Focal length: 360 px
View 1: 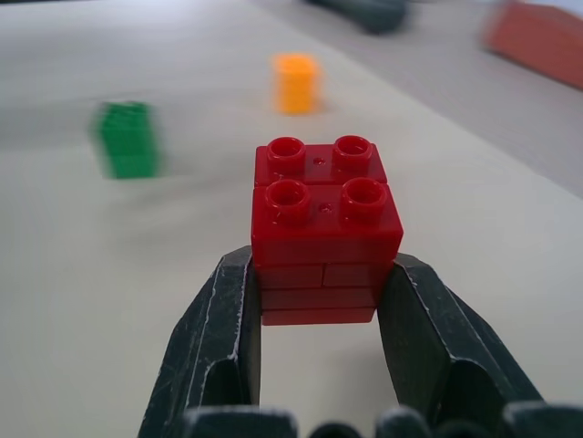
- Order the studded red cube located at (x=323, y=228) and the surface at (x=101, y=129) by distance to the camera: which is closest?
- The studded red cube located at (x=323, y=228).
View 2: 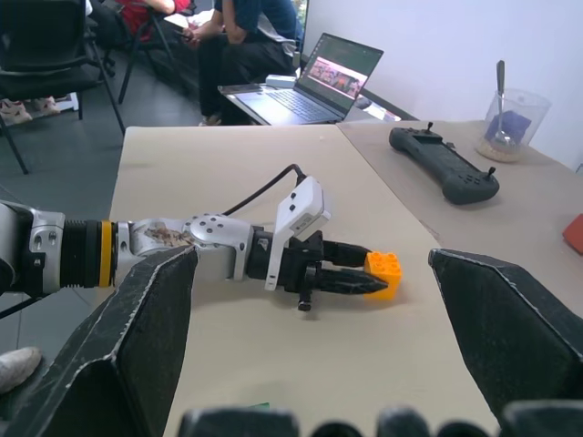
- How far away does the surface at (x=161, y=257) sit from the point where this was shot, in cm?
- 8.7 centimetres.
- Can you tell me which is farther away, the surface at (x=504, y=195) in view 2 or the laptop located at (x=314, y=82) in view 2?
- The laptop located at (x=314, y=82) in view 2.
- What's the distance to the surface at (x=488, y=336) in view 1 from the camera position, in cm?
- 6.2 centimetres.
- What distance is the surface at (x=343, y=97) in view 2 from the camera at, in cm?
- 111.6 centimetres.
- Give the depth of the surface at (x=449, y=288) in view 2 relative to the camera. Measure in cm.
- 9.3 centimetres.
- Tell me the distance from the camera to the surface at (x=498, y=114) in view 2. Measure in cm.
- 65.8 centimetres.
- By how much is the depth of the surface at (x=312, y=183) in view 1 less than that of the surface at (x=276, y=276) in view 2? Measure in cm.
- 24.0 centimetres.
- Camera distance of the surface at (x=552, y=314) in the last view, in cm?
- 6.4 centimetres.
